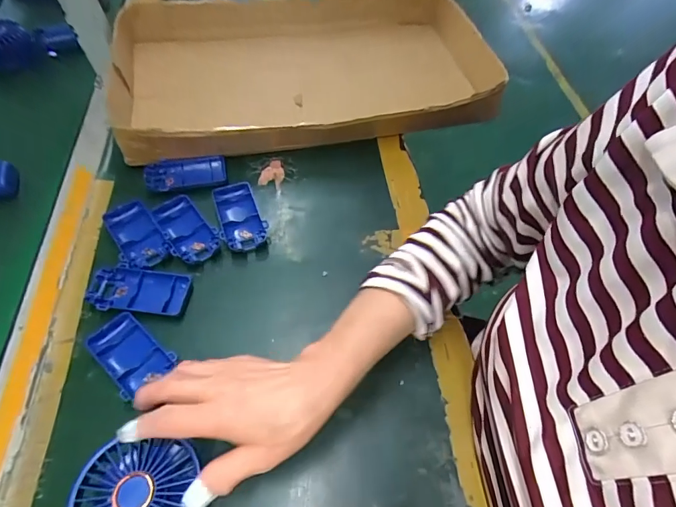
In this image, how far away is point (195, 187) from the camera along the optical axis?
0.48 meters

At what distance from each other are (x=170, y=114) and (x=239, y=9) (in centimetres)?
22.1

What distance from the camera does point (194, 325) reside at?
15.31 inches

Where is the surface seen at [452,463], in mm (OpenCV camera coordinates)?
(95, 175, 323)

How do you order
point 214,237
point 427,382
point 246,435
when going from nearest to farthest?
point 246,435, point 427,382, point 214,237

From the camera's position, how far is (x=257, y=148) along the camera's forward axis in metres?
0.52

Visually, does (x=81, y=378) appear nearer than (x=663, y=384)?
No

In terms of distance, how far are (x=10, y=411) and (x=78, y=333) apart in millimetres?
79

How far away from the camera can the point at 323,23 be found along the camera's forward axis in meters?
0.69

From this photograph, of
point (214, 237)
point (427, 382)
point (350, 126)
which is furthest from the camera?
point (350, 126)

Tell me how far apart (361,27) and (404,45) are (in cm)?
14.8

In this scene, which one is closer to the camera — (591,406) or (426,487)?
(591,406)

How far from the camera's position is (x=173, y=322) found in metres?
0.39

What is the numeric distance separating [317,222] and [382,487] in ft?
0.95

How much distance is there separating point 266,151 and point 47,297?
0.29m

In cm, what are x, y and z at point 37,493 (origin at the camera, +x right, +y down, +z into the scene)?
(-23.4, 18.8, 31.4)

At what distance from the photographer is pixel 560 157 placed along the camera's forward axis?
269 millimetres

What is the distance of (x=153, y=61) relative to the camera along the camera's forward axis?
642 mm

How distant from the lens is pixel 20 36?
68.4cm

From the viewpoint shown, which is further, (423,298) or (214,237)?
(214,237)

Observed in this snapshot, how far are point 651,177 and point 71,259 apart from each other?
0.51m

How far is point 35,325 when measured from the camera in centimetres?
39.0

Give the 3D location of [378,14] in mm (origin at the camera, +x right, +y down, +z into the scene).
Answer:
(73, -428, 726)
